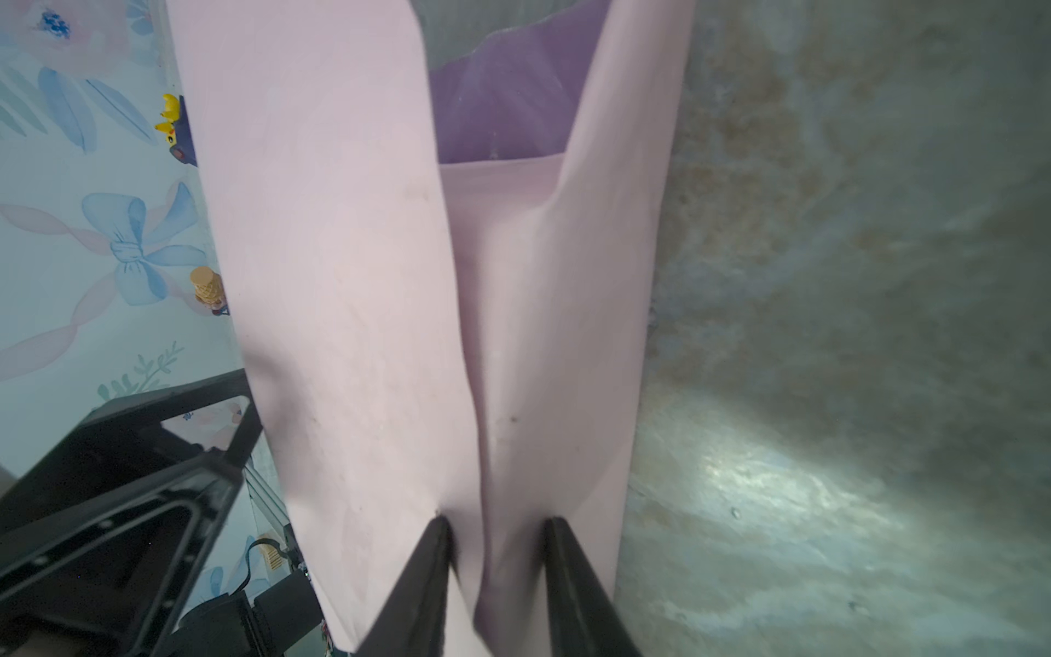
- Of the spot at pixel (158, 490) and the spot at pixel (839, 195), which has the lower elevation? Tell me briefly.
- It's the spot at pixel (839, 195).
